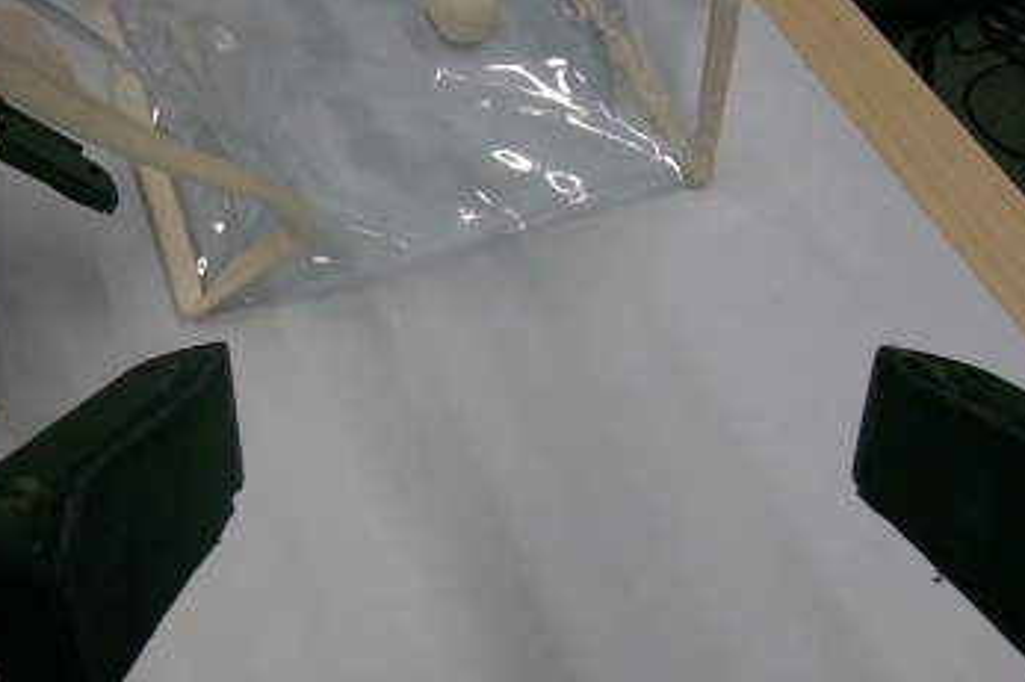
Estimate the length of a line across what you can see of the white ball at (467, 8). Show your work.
True size ~ 3.9 cm
Opposite edges: (426, 8), (497, 8)
Apparent size = 497 - 426 = 71 px
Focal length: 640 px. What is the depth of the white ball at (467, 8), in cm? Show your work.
Depth = focal length * true size / apparent size = 640 * 3.9 / 71 = 35.2 cm
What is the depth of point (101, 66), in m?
0.300
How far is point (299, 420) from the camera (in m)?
0.244
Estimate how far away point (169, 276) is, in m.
0.262
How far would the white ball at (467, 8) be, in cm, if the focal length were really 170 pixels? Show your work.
Depth = focal length * true size / apparent size = 170 * 3.9 / 71 = 9.3 cm
